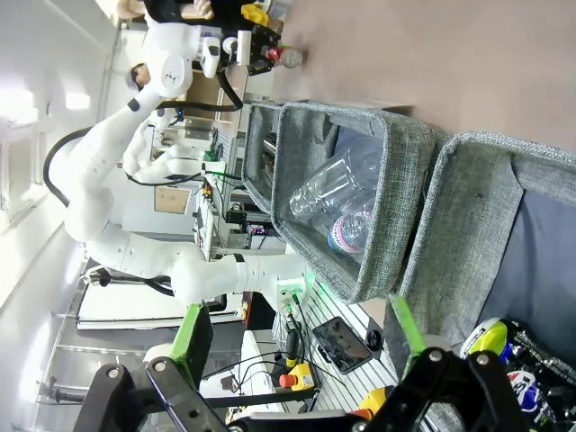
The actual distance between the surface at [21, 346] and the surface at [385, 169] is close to 327.3 cm.
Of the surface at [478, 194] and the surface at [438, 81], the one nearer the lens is the surface at [478, 194].
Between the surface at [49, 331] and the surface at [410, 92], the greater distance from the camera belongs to the surface at [49, 331].
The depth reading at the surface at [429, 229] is 25.7 cm.
